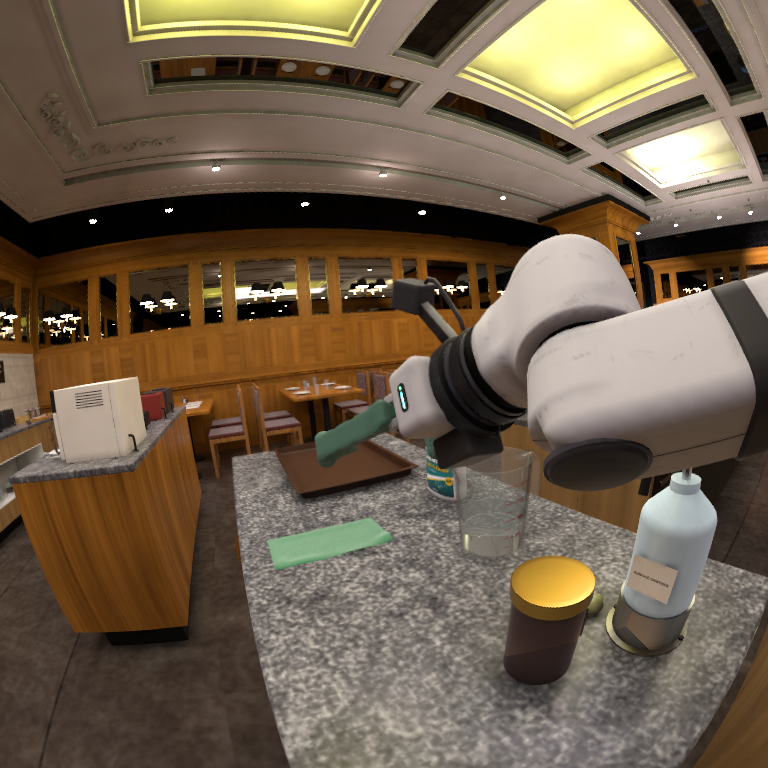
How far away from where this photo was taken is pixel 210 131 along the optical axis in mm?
2012

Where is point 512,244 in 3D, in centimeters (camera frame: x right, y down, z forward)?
(262.9, -285.4, 664.5)

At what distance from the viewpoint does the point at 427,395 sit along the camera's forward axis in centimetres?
21.0

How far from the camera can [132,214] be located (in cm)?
383.3

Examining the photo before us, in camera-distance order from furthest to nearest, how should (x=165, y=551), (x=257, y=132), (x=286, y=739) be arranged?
(x=257, y=132) → (x=165, y=551) → (x=286, y=739)

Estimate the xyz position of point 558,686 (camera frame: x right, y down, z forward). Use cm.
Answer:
(16.5, 28.6, 22.5)

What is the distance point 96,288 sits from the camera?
369.5 cm

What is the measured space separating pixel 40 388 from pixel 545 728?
592.0 cm

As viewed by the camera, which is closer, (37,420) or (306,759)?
(306,759)

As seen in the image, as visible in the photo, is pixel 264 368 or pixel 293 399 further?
pixel 264 368

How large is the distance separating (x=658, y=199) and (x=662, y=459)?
5.59 m

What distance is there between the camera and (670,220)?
13.119ft

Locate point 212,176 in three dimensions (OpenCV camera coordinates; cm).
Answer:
(-161.3, -195.2, 271.8)

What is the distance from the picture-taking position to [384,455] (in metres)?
1.01

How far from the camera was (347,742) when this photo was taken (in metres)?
0.20

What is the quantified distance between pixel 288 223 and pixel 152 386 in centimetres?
303.6

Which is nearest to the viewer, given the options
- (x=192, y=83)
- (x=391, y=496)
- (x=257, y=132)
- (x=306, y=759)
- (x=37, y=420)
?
(x=306, y=759)

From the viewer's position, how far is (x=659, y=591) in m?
0.22

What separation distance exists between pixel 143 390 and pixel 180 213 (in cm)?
253.9

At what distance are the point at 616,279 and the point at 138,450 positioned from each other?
1.60 meters

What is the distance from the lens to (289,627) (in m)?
0.36

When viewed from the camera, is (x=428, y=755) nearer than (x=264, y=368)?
Yes

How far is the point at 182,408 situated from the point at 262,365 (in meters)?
2.37
